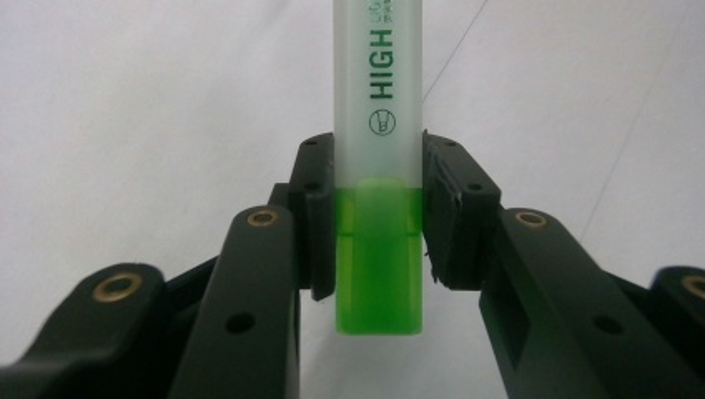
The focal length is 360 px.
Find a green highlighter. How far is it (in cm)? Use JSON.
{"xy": [378, 24], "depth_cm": 8.7}
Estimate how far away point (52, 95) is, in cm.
17.2
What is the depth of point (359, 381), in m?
0.145
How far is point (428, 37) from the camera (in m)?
0.182
